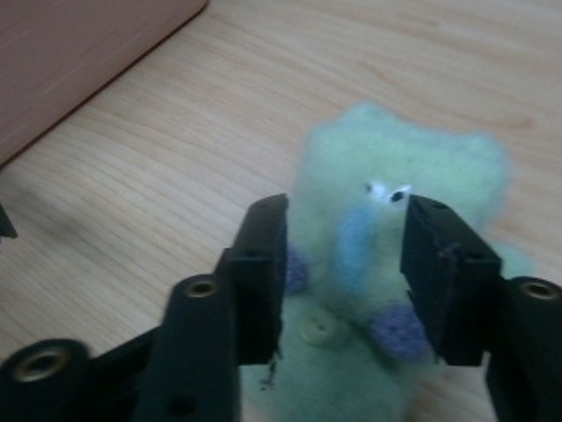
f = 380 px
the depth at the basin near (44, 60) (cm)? 20 cm.
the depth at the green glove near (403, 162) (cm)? 11 cm.
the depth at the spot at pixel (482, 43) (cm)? 22 cm.
